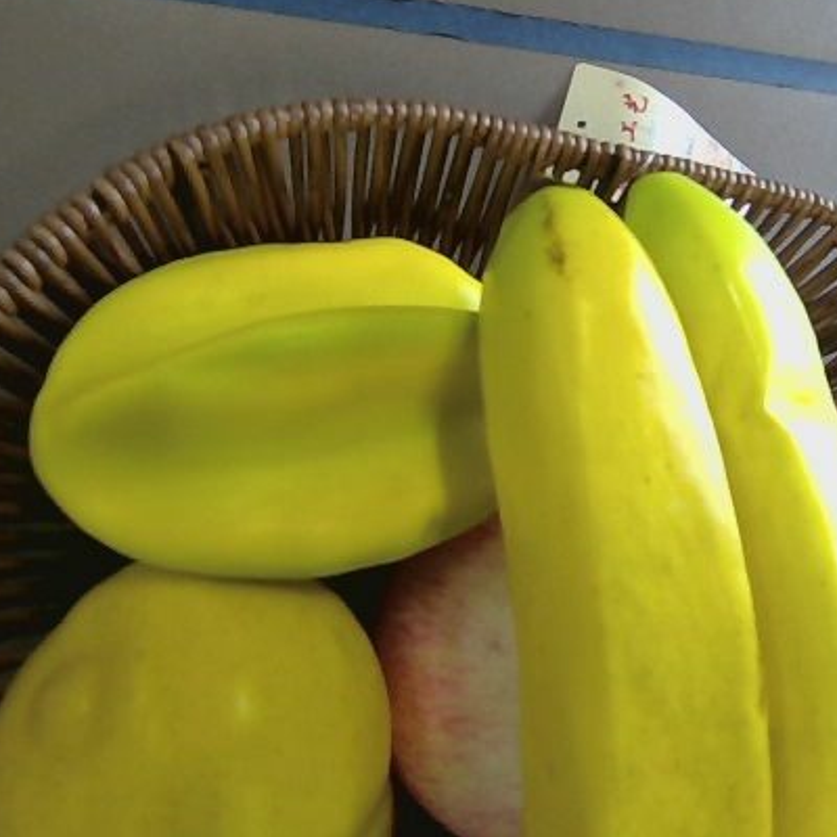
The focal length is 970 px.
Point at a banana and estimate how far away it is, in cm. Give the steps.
Position in the image: (643, 718)
Endpoints: (508, 556), (738, 541)
Size in the image = √((738 − 508)² + (556 − 541)²) = 230 px
Actual size ≈ 3.6 cm
Depth = focal length × actual size / size in the image = 970 × 3.6 / 230 = 15.2 cm
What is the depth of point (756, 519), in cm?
16.1
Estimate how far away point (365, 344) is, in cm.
17.7
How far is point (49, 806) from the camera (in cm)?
16.0
